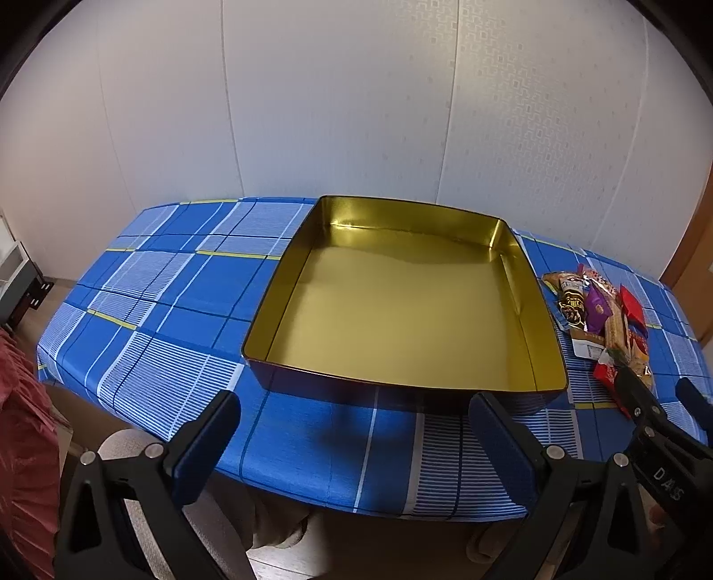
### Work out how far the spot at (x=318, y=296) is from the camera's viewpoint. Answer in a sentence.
It's about 0.309 m away.

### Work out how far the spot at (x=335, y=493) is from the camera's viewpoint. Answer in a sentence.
It's about 0.175 m away.

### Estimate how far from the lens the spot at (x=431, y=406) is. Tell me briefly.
Looks like 0.205 m.

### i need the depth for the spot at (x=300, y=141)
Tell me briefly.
Roughly 0.419 m from the viewpoint.

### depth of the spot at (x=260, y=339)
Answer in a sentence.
Its depth is about 0.237 m.

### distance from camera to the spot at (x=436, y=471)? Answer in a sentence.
I'd say 0.184 m.

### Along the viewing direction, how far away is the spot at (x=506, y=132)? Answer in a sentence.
The camera is 0.338 m from the spot at (x=506, y=132).

